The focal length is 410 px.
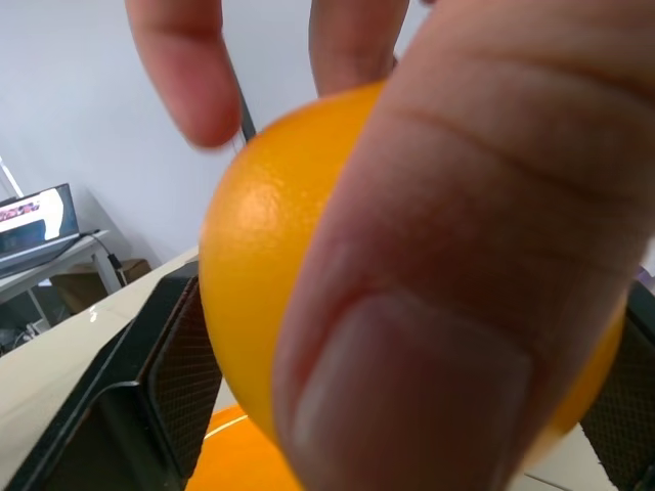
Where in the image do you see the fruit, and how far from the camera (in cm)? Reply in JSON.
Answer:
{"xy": [265, 266], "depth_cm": 5.7}

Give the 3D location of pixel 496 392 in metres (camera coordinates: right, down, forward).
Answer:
(0.018, 0.015, 0.041)

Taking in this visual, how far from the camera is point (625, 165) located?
47 millimetres

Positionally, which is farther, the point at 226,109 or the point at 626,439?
the point at 226,109

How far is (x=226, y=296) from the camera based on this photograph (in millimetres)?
61

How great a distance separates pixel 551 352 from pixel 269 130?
0.05 m

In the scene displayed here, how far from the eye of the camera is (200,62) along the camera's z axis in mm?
85

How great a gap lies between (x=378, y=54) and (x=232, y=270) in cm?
7.3

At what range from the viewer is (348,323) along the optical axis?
0.151ft

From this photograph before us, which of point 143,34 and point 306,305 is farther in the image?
point 143,34

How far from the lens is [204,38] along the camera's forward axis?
0.277 ft

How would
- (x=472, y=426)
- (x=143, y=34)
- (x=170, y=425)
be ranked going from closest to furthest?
(x=472, y=426)
(x=170, y=425)
(x=143, y=34)

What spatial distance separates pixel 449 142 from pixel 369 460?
0.04 metres

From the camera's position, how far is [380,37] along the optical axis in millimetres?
99

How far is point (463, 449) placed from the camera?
0.135 feet

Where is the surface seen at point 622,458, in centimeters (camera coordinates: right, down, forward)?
(5.0, 3.6, 6.6)

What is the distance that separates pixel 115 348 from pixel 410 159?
51mm

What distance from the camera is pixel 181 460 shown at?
6.4 cm
